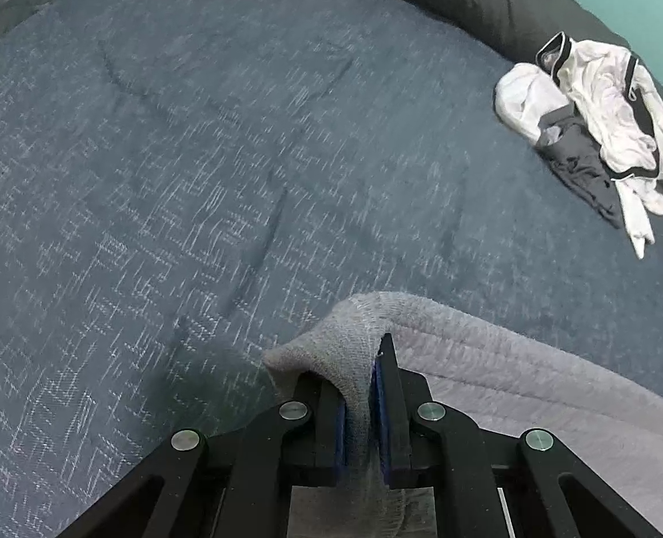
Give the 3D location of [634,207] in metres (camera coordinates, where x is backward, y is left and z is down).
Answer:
(-0.418, -0.507, -0.095)

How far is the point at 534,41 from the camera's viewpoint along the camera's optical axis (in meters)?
0.439

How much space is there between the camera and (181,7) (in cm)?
31.5

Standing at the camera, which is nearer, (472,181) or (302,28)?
(472,181)

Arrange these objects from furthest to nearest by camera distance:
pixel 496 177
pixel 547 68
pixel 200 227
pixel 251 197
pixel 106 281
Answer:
pixel 547 68 > pixel 496 177 > pixel 251 197 > pixel 200 227 > pixel 106 281

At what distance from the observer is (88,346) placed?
147mm

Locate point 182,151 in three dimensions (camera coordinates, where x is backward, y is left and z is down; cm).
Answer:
(-22.3, 10.7, -8.1)

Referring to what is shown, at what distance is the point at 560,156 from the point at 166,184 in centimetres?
44.3

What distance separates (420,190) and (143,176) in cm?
21.2

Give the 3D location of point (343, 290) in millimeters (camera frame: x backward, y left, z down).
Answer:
(-212, -7, 13)

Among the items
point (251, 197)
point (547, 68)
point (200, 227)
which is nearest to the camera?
point (200, 227)

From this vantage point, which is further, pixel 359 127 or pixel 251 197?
pixel 359 127

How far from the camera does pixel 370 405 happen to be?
3.60 inches

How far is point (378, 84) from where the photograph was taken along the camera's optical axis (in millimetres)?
337

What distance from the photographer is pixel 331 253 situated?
221mm

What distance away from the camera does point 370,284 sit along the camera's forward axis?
0.719 feet

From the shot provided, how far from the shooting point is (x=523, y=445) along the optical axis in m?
0.062

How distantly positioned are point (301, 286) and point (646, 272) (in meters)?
0.495

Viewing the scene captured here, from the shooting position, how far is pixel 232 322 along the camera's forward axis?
181 mm

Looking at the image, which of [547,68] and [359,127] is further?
[547,68]

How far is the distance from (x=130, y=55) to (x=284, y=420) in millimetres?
355

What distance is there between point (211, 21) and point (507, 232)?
394mm

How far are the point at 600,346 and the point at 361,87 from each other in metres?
0.356
